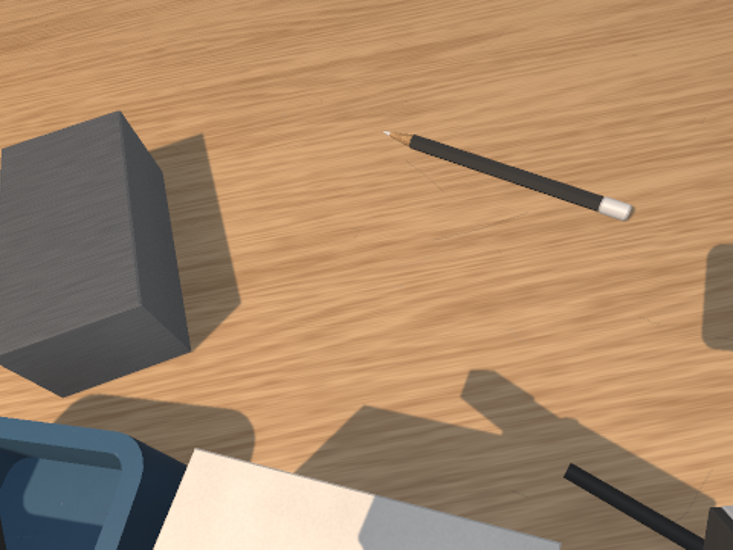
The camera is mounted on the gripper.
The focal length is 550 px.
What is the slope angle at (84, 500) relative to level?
roughly 0 deg

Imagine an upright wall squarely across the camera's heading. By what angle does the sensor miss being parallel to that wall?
roughly 58 deg

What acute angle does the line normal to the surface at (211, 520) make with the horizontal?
roughly 90 deg

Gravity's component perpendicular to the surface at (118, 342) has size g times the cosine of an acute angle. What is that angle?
roughly 90 deg

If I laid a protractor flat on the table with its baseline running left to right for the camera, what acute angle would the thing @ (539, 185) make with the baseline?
roughly 31 deg

